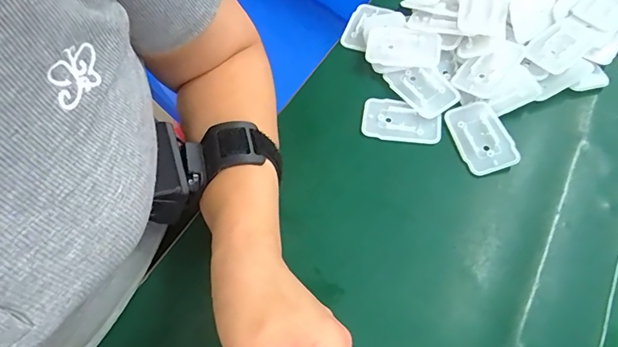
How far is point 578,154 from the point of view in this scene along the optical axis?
340 millimetres

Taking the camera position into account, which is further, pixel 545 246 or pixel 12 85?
pixel 545 246

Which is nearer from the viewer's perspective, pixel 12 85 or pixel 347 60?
pixel 12 85

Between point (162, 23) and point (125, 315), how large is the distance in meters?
0.19

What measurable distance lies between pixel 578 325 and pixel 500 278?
0.182 ft

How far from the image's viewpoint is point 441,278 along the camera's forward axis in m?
0.30

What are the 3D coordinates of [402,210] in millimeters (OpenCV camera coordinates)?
(76, 30, 331)

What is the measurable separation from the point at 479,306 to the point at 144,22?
0.914 feet

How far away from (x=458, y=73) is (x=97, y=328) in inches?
13.78

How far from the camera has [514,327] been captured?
0.28 metres

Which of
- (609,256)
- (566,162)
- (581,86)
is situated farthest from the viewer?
(581,86)

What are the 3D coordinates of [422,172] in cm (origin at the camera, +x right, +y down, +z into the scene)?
(9.6, -0.1, 34.6)

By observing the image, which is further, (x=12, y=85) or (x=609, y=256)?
(x=609, y=256)

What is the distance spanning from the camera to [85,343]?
0.906ft

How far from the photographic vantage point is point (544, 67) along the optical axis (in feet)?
1.21

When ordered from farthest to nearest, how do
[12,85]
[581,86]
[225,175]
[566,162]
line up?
1. [581,86]
2. [566,162]
3. [225,175]
4. [12,85]

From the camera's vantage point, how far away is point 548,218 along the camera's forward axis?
1.029 ft

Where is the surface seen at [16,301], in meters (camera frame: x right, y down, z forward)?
(-0.119, 0.052, 0.179)

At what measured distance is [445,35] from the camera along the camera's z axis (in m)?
0.39

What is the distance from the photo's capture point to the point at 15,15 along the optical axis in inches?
6.17

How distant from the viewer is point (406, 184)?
0.34m

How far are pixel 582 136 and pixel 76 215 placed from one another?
0.38 meters
